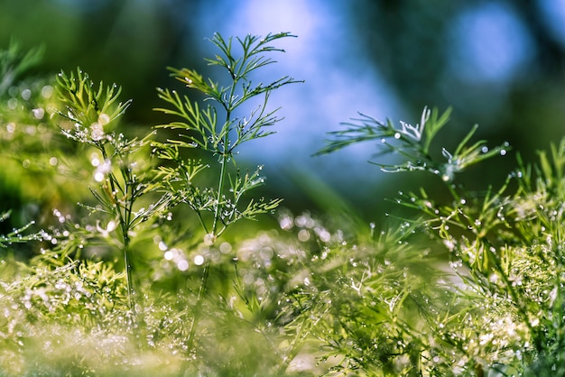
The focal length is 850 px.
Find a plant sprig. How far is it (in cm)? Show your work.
Location: (111, 160)
Opposite edges: (78, 68), (134, 314)
Span in the image = sqrt((134 - 78)^2 + (314 - 68)^2) = 252 px
Physical span ≈ 12.0 cm
Distance from the camera = focal length * physical span / span in the image = 850 * 12.0 / 252 = 40.5 cm
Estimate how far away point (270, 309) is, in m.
0.450
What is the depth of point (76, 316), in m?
0.431
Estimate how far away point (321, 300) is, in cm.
40.8
